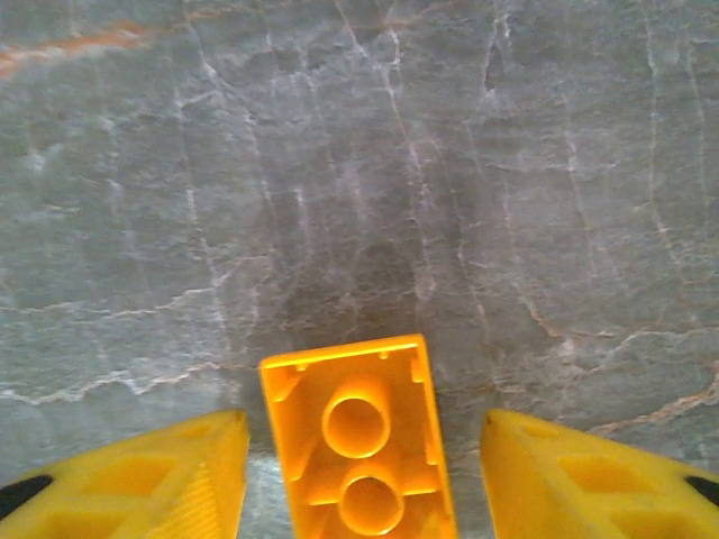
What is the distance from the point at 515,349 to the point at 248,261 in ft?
0.215

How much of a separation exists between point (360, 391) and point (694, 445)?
78 mm

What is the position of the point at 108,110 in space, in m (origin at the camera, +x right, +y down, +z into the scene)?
(-0.062, -0.038, 0.106)

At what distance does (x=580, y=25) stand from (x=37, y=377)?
0.511 ft

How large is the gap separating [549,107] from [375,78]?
0.039 metres

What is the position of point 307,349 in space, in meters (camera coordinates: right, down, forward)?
(-0.014, 0.020, 0.105)

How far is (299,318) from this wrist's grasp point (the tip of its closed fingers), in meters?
0.030

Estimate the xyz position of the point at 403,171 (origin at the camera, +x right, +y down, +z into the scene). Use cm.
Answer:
(0.9, -2.1, 9.9)

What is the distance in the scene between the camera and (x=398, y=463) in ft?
0.296

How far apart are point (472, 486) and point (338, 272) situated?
0.197 ft

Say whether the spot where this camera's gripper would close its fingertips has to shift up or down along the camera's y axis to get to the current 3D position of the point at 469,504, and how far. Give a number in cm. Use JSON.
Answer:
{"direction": "down", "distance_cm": 2.2}

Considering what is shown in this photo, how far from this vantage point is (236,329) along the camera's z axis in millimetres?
107

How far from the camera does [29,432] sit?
0.115 metres

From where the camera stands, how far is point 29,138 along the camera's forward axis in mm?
108

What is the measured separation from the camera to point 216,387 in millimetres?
108

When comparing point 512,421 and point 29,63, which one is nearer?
point 512,421

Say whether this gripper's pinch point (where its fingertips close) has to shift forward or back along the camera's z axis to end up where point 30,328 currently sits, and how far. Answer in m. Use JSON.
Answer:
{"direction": "forward", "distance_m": 0.019}

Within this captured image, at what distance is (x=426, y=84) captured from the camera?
0.320 ft

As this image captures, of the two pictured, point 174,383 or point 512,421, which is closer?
point 512,421

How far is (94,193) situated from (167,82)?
33 millimetres

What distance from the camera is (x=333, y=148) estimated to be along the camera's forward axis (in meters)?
0.101

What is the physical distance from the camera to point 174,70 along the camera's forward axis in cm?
10.3

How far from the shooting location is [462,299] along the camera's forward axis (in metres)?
0.100

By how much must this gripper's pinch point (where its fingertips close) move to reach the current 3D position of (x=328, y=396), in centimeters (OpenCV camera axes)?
(-0.8, -0.7, 0.2)
